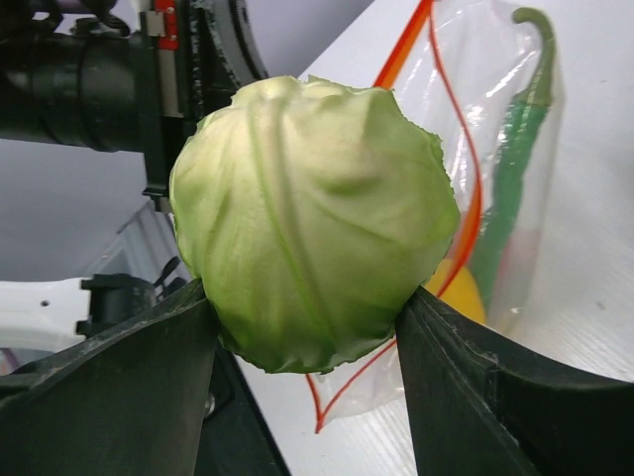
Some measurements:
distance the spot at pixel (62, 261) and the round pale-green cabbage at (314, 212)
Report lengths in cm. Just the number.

72.3

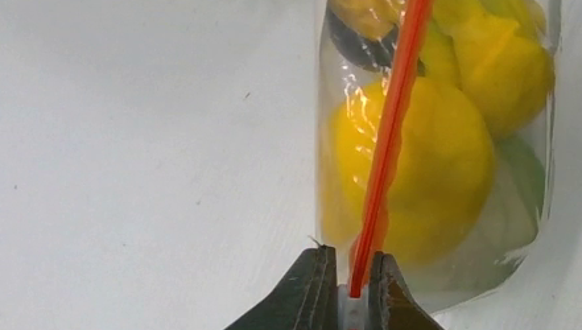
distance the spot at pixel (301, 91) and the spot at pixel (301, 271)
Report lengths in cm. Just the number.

32.6

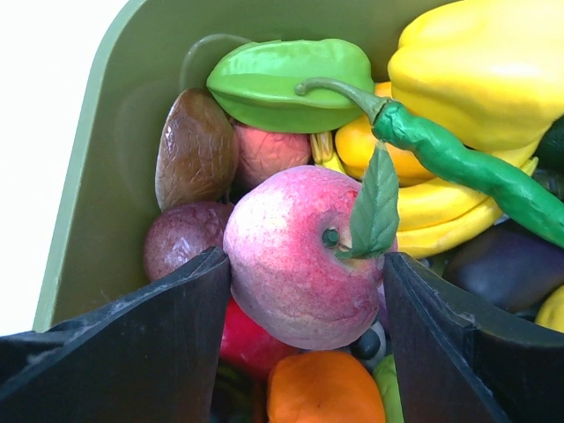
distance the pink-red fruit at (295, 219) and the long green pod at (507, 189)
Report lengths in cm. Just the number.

12.8

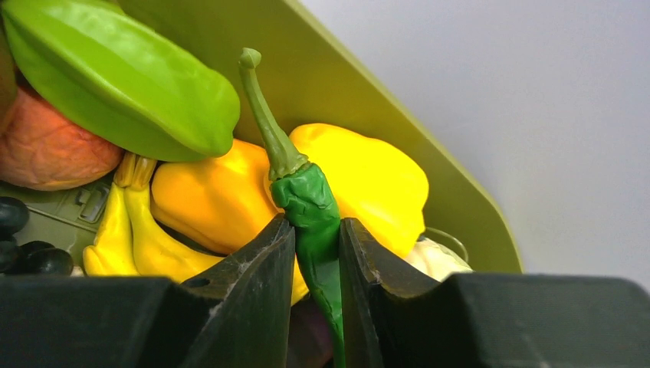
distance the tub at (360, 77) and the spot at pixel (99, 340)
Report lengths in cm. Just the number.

16.0

